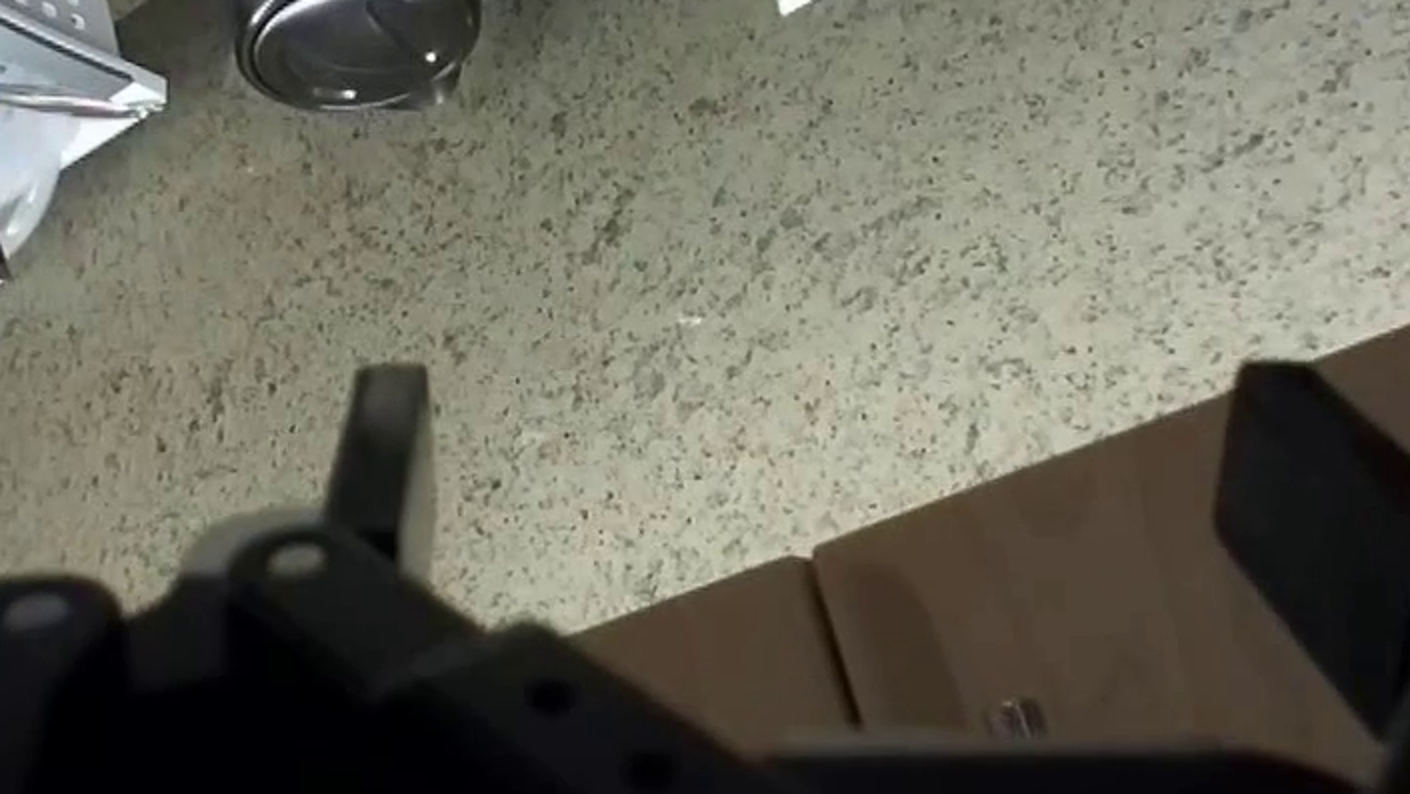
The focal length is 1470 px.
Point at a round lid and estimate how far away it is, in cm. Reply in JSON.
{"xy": [363, 43], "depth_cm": 72.2}
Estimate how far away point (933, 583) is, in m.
0.345
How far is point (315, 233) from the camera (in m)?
0.883
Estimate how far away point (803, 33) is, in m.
0.741
